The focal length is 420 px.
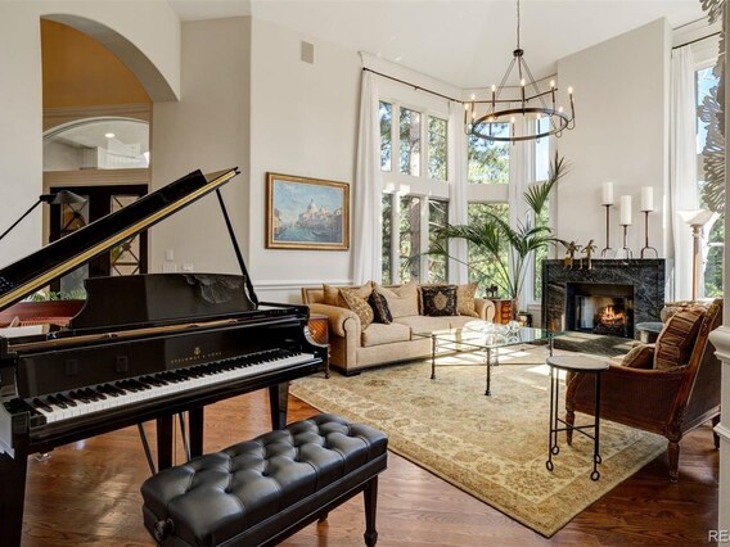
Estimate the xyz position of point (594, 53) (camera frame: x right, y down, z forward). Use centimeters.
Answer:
(333, -319, 594)

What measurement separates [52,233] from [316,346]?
5590mm

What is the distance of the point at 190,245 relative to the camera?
16.9 feet

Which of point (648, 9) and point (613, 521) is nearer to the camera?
point (613, 521)

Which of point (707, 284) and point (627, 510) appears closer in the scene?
point (627, 510)

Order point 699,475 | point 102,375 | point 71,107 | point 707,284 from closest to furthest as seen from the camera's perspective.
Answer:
point 102,375 < point 699,475 < point 707,284 < point 71,107

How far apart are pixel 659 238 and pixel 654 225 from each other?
0.18 m

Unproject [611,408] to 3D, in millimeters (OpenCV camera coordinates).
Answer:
(1528, 841, 2542)

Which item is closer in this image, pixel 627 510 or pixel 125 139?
pixel 627 510

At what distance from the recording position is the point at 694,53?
513 cm

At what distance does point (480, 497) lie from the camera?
2.12 m

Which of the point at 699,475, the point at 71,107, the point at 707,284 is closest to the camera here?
the point at 699,475

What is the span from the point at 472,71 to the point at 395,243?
323cm

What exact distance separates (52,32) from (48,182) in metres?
1.97

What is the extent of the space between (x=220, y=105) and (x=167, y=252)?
6.20 ft

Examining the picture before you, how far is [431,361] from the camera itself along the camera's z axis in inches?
200

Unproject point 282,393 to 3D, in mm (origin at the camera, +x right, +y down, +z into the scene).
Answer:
(-443, 646, 2272)

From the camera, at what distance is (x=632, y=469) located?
238cm

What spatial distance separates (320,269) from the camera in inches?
224

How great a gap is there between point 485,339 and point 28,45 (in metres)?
4.47

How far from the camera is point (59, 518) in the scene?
2.02 meters

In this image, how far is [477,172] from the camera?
7.32 m

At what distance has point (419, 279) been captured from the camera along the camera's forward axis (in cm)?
695
